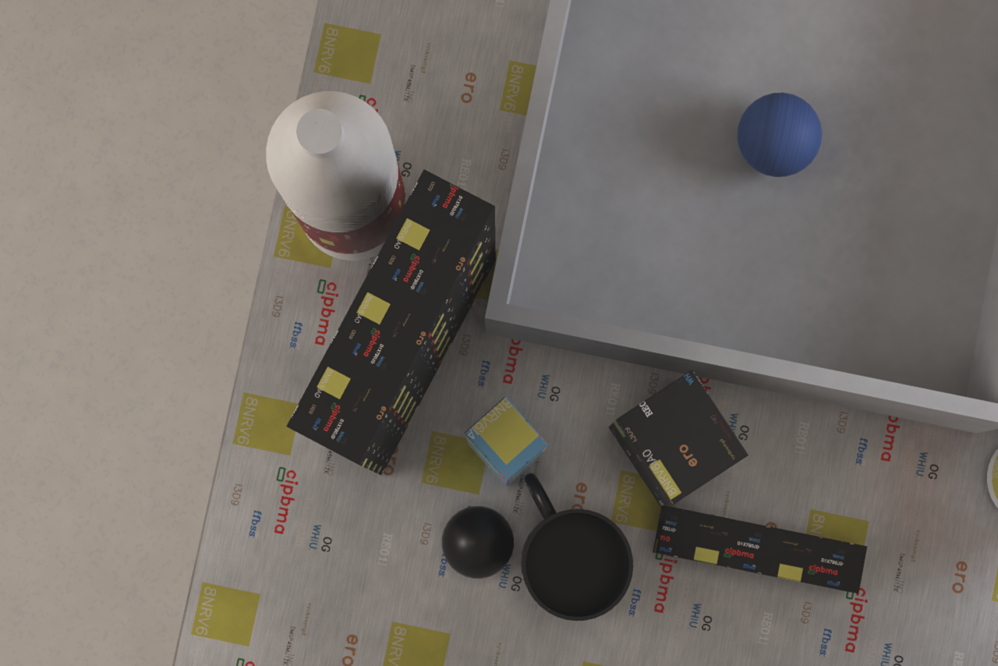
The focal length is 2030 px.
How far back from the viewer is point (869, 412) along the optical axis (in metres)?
1.63

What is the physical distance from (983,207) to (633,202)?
0.926ft

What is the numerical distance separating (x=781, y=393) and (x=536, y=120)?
303 mm

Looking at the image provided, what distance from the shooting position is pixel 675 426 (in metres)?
1.50

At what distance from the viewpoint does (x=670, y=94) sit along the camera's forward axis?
1.65 m

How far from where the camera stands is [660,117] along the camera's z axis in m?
1.65

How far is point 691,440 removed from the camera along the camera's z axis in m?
1.50

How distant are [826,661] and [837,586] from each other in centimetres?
7.7

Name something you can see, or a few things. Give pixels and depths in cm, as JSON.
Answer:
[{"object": "box", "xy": [677, 440], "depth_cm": 149.7}]

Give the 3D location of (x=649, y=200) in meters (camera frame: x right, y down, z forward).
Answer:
(0.121, -0.107, 1.641)

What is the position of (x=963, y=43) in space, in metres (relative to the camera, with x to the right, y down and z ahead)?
(0.377, -0.235, 1.653)

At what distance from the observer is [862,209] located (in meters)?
1.64

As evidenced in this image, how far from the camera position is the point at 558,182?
1.64 meters

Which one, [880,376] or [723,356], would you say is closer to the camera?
[723,356]

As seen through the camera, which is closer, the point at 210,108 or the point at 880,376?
the point at 880,376

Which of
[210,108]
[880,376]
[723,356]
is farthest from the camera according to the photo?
[210,108]

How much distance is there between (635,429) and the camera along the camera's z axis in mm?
1498

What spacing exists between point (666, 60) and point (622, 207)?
4.97 inches
